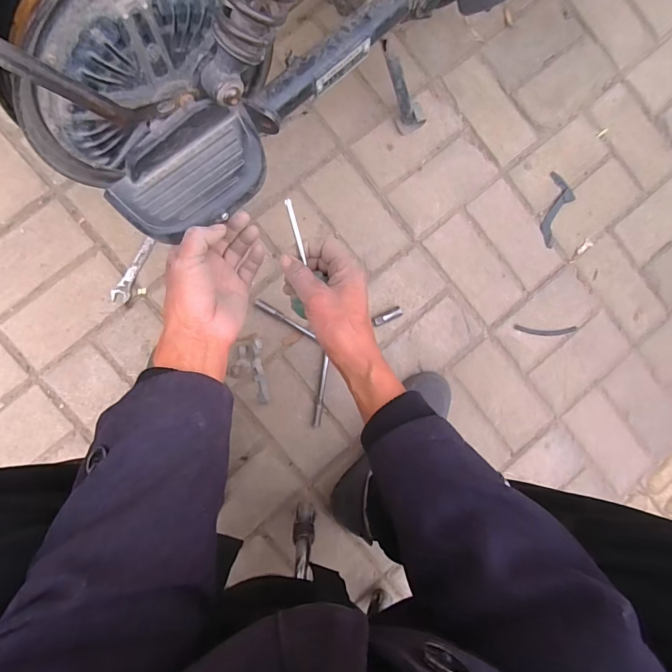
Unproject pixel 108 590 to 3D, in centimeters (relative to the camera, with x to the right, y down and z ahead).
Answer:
(-12.4, 13.9, 21.6)

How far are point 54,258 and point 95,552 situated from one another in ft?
1.784

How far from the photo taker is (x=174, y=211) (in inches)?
14.39

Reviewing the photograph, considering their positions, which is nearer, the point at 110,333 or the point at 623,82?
the point at 110,333

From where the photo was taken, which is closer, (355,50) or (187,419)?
(187,419)

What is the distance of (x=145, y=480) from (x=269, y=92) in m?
0.365

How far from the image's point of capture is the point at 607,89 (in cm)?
72.6

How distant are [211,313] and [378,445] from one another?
18.4 cm

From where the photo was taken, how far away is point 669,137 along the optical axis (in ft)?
2.426

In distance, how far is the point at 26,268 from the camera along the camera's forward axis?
606 mm

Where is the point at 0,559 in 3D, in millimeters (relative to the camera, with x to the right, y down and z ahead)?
(-189, 126, 224)

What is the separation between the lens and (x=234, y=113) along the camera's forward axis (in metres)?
0.365

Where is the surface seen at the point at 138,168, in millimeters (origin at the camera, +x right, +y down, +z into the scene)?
(-175, -148, 350)

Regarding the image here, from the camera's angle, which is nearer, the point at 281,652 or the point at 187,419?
the point at 281,652

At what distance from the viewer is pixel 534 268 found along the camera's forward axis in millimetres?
700

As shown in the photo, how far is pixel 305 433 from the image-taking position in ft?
2.128

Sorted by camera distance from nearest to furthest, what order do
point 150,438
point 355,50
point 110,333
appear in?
point 150,438 < point 355,50 < point 110,333

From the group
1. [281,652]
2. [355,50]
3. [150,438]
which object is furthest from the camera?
[355,50]

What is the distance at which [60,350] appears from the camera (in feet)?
1.997

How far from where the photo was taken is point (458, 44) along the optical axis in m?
0.691

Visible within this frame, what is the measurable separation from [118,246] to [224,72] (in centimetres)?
39.7

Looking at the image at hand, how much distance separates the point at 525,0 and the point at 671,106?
13.33 inches

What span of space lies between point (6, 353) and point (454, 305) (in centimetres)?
71.3
